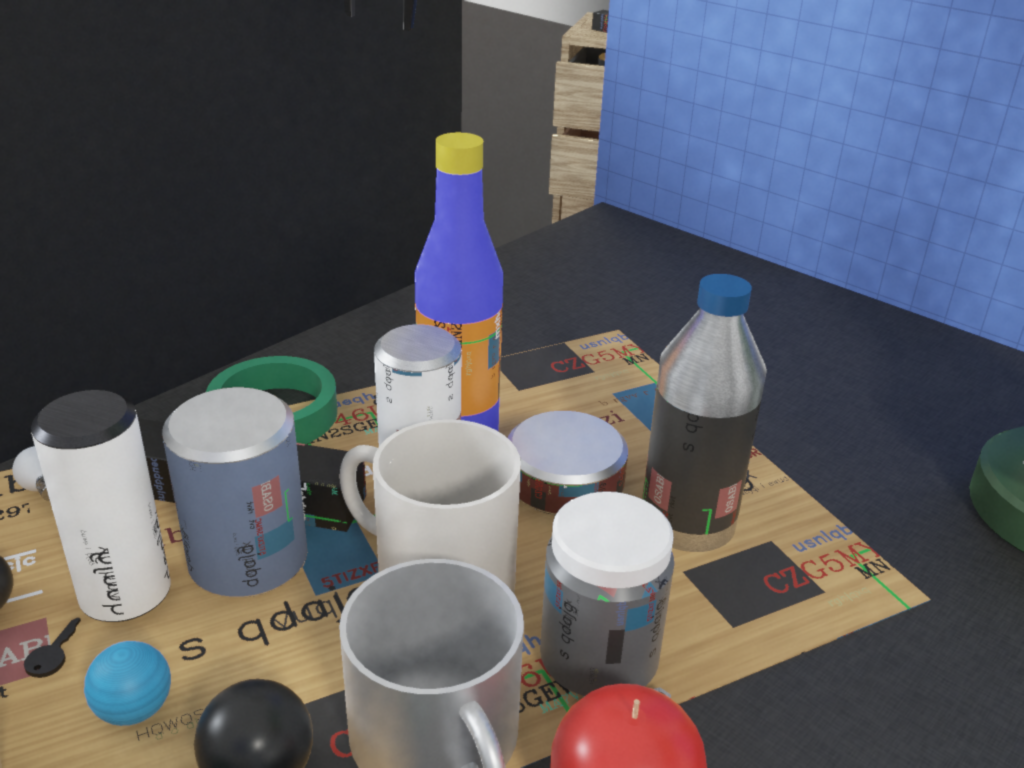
From where the picture was taken, the ball at pixel [127, 683] is about 513 mm away.
Looking through the camera, the can at pixel [237, 490] is about 569 mm away.
Measured from the camera, the key at pixel [50, 654] is 571 mm away.
Measured from the camera, the spot at pixel [473, 663] is 568 mm away.
The spot at pixel [605, 276] appears at a camera distance of 1005 mm.
The camera sees the spot at pixel [719, 123] at a depth of 1024 mm.
